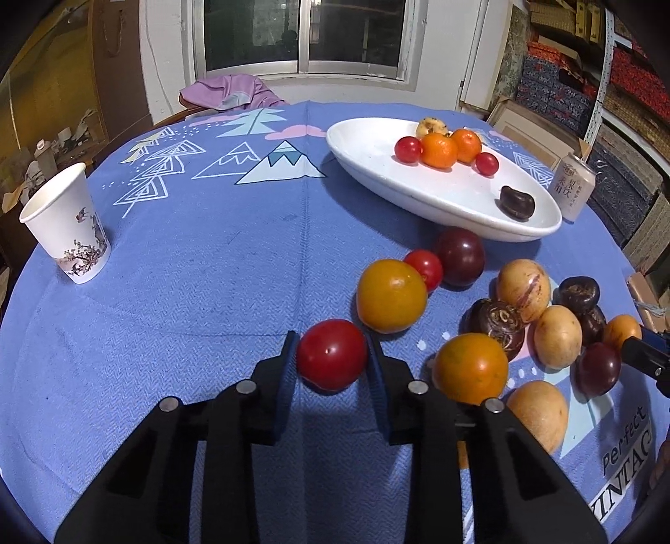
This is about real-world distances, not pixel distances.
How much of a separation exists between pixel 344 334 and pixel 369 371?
2.1 cm

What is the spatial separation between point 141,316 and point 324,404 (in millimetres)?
125

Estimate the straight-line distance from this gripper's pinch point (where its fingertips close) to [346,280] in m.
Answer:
0.044

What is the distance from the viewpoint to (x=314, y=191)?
222 mm

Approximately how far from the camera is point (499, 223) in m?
0.134

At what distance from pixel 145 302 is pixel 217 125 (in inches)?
13.53

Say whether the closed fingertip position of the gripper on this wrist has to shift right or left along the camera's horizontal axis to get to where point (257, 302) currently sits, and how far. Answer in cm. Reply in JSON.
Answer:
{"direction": "left", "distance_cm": 4.3}

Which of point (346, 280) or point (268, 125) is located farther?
point (268, 125)

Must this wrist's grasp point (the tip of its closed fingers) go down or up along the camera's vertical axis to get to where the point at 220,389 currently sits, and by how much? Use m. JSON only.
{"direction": "down", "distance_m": 0.022}

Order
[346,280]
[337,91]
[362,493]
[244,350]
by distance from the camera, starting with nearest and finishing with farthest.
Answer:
[362,493]
[244,350]
[346,280]
[337,91]

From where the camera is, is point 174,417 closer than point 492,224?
Yes

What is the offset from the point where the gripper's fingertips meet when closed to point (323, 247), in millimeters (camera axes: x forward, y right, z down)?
(45, -5, -54)

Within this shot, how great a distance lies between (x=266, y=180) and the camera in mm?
233

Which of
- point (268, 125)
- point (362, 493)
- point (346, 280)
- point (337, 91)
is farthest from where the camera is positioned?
point (337, 91)

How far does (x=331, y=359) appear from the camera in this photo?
99 mm

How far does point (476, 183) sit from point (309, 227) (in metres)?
0.205

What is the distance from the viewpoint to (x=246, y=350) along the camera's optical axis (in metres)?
0.126

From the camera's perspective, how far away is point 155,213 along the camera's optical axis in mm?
201

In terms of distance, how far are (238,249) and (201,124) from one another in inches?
13.50

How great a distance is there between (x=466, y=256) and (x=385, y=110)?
0.426 metres

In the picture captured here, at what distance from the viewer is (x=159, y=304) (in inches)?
5.48

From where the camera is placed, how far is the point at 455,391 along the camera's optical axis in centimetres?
9.3

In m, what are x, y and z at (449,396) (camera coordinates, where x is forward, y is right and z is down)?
(0.095, 0.052, 0.053)

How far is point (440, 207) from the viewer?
0.468 feet

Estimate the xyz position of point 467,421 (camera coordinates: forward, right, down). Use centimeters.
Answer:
(6.4, 4.3, 4.6)

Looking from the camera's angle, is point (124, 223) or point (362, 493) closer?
point (362, 493)

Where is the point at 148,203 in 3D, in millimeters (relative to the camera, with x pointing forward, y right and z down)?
(212, -191, -76)
